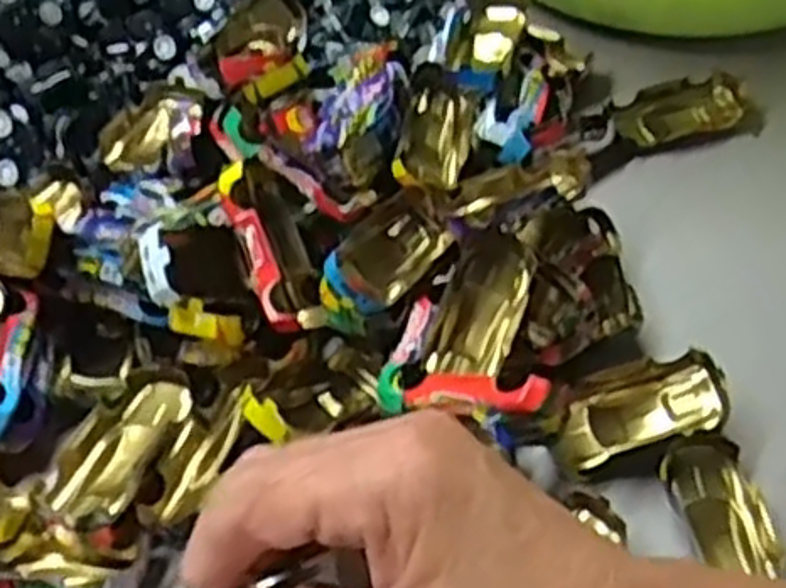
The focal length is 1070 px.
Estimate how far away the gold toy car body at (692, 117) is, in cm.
50.6
